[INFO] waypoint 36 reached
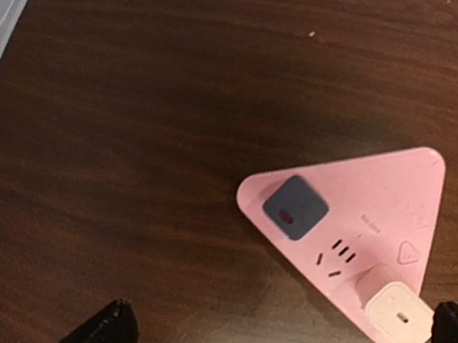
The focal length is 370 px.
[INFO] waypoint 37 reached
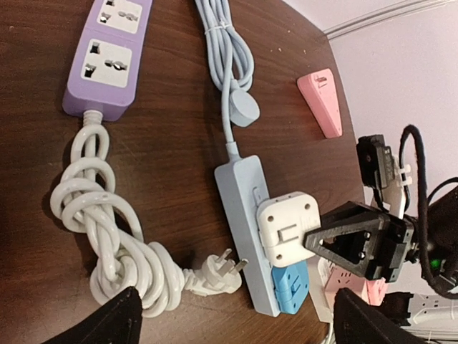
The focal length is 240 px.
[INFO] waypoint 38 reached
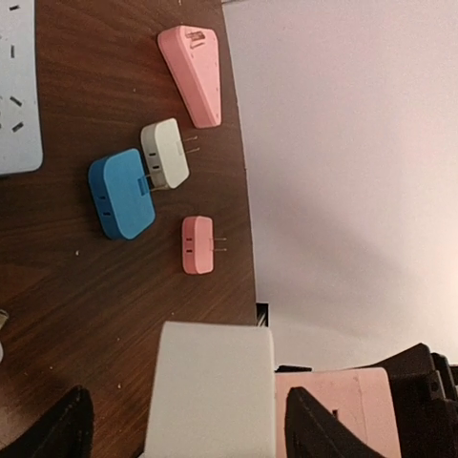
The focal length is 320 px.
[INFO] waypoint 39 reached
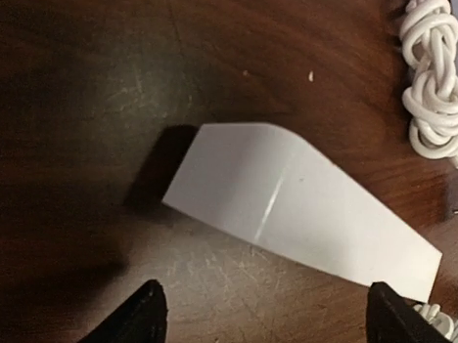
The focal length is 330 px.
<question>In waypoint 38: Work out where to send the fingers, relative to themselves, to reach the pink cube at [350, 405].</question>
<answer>Head 2.6 inches to the right, 0.7 inches down and 0.3 inches forward.</answer>
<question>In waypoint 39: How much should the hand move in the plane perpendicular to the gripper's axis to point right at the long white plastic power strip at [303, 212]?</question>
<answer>0.4 inches to the right and 1.2 inches up, roughly.</answer>
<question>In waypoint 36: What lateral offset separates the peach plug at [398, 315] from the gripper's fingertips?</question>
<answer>Roughly 2.4 inches to the right.</answer>
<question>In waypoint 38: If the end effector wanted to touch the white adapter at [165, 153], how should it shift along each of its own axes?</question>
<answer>Move the gripper 0.9 inches to the left, 1.5 inches up and 9.3 inches forward.</answer>
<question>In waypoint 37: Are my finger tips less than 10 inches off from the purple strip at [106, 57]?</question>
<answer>yes</answer>
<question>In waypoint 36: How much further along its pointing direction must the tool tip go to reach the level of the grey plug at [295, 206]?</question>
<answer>3.9 inches forward.</answer>
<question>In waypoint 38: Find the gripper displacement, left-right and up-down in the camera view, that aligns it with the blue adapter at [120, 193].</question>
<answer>Go 2.0 inches to the left and 0.8 inches up.</answer>
